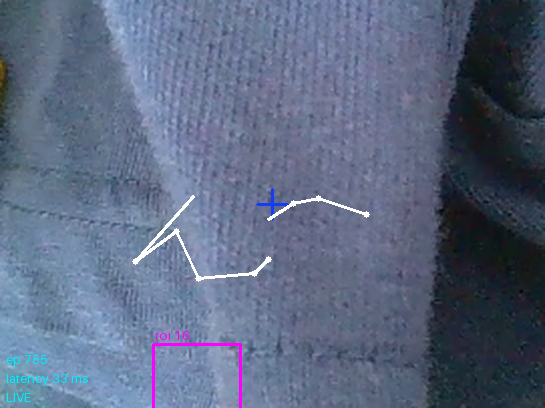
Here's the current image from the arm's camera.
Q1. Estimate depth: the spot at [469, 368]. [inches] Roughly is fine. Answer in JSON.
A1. {"estimate_in": 4}

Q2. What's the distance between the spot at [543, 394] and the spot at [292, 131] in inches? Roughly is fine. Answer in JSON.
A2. {"estimate_in": 2}

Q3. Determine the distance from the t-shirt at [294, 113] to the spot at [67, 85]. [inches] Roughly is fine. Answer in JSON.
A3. {"estimate_in": 3}

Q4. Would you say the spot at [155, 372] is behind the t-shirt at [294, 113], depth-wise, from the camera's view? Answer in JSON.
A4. {"estimate": true}

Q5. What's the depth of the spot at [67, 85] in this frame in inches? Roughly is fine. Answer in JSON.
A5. {"estimate_in": 5}

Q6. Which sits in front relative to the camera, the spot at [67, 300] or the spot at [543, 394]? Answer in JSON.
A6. {"estimate": "spot at [543, 394]"}

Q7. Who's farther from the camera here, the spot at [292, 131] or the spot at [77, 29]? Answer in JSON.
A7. {"estimate": "spot at [77, 29]"}

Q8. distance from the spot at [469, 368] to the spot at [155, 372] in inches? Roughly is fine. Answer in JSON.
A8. {"estimate_in": 2}

